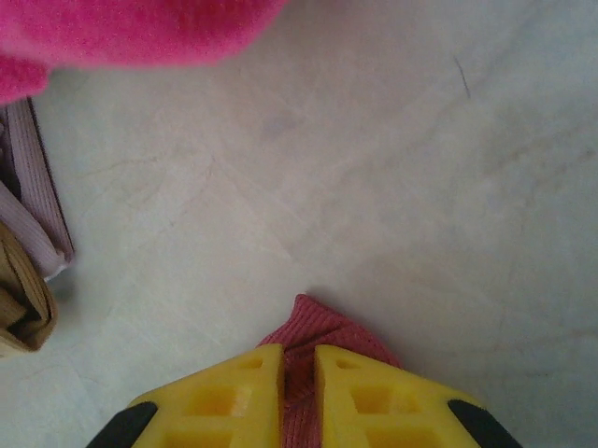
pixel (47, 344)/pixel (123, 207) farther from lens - Pixel (47, 344)
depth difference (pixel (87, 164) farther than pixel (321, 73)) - 0.062 meters
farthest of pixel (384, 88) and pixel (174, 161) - Pixel (174, 161)
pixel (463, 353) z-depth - 0.082 meters
